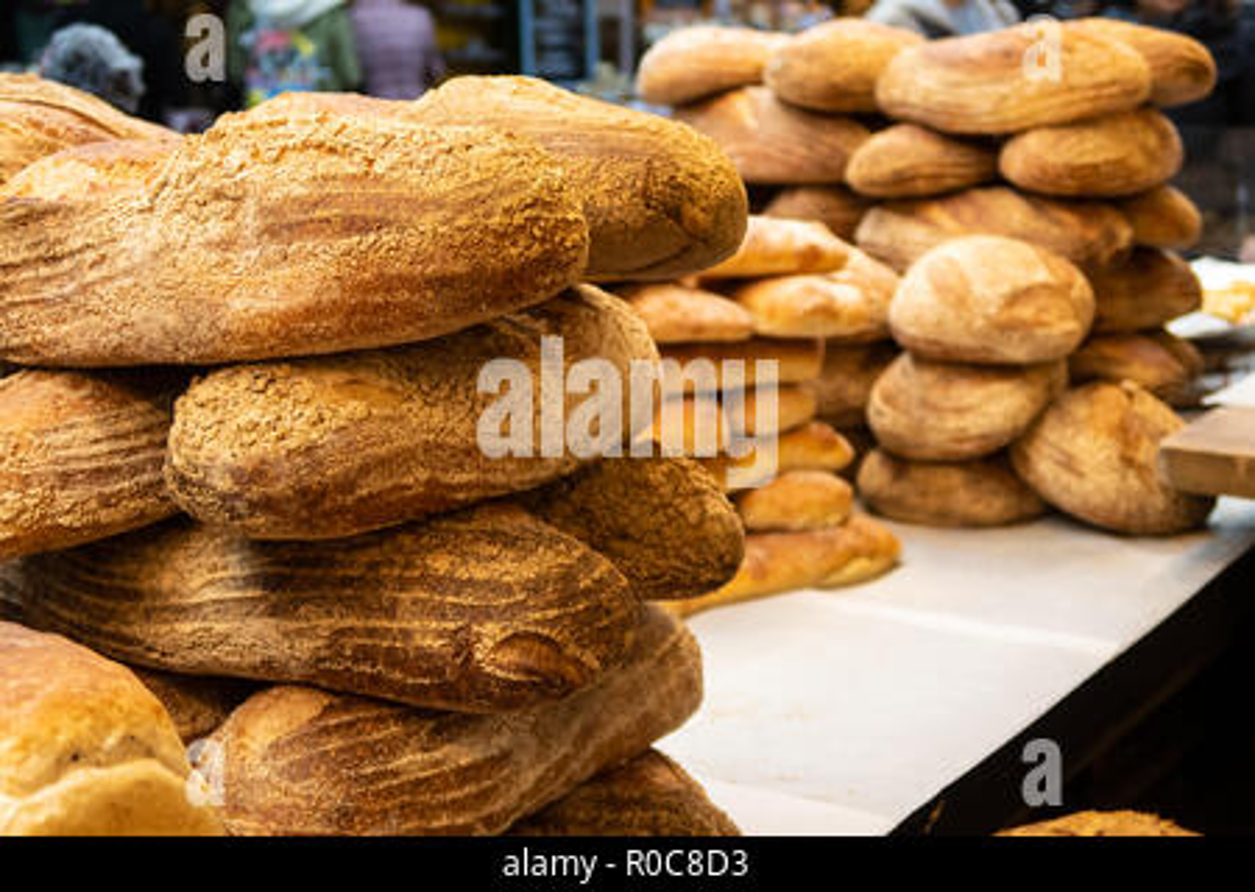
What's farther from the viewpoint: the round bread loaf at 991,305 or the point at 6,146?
The round bread loaf at 991,305

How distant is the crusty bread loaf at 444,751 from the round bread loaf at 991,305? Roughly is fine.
1.0 meters

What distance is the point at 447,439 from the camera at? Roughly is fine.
1.4 meters

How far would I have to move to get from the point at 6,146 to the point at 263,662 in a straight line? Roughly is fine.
0.4 meters

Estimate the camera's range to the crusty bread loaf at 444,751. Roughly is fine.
1.5 meters

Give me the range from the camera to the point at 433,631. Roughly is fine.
1.4 meters

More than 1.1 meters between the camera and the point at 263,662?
Yes

